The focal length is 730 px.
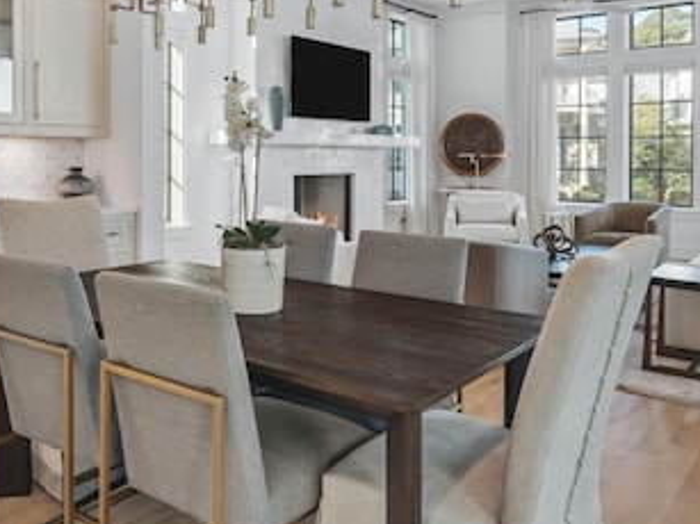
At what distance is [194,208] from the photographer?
217 inches

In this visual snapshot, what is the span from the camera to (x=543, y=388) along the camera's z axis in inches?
60.6

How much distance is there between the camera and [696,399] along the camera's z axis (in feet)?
12.3

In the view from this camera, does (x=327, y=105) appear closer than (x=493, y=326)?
No

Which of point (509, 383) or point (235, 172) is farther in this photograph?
point (235, 172)

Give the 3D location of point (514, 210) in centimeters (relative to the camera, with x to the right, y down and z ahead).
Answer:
(159, -53, 729)

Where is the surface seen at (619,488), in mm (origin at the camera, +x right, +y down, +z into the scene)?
(950, 786, 2836)

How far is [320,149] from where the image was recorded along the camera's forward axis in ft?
22.0

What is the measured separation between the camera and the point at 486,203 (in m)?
7.32

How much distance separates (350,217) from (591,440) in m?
5.70

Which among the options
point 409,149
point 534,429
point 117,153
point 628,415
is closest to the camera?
point 534,429

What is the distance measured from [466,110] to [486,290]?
5094mm

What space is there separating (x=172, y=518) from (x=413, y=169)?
22.3 ft

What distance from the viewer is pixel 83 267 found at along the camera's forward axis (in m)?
3.24

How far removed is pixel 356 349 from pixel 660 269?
3111mm

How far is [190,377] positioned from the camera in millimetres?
1619

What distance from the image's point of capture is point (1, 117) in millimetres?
3687

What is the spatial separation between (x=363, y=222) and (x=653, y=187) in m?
3.08

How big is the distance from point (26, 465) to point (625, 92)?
23.5 ft

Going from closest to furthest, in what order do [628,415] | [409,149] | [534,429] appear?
1. [534,429]
2. [628,415]
3. [409,149]

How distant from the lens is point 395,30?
8.27 meters

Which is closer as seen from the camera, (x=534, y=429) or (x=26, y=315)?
(x=534, y=429)

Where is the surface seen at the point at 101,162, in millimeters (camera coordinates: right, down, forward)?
(-1495, -600, 4277)
